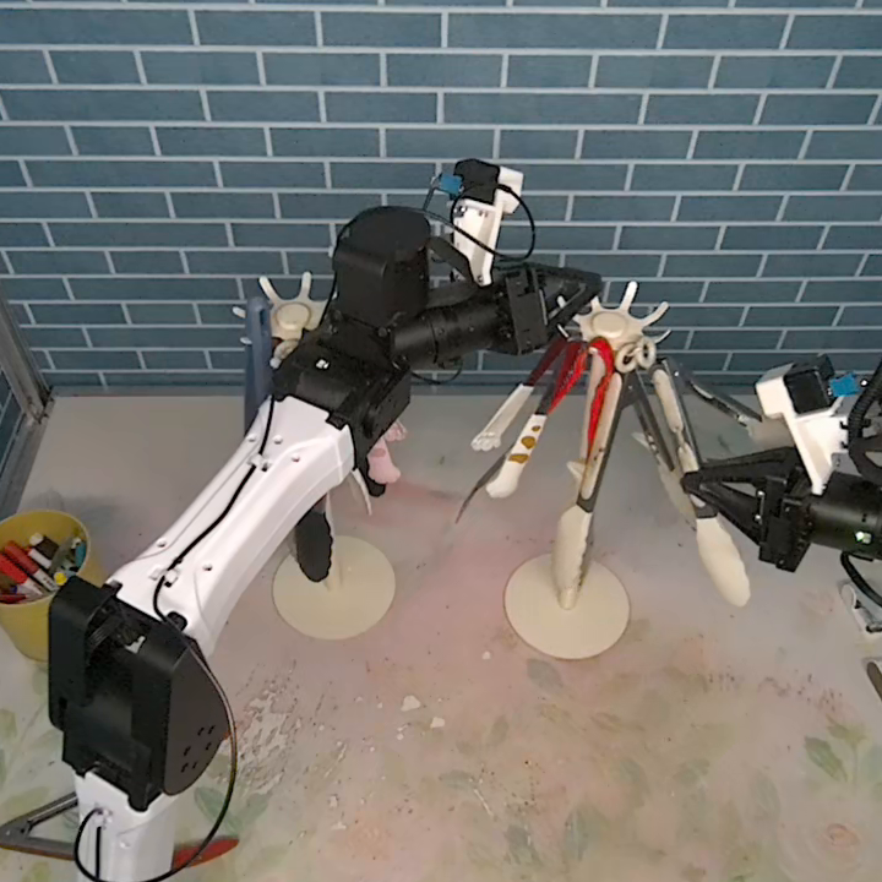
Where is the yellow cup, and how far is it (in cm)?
(18, 527), 91.0 cm
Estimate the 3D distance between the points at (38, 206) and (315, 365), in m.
0.614
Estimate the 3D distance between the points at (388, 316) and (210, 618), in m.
0.243
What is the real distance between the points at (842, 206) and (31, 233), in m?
0.955
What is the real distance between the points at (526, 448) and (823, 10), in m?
0.541
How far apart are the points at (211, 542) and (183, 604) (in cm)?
4.3
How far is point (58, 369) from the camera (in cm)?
124.3
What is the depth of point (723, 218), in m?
1.061
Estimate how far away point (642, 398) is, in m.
0.739
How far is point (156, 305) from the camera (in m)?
1.164
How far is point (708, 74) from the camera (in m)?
0.934
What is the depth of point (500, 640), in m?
0.992
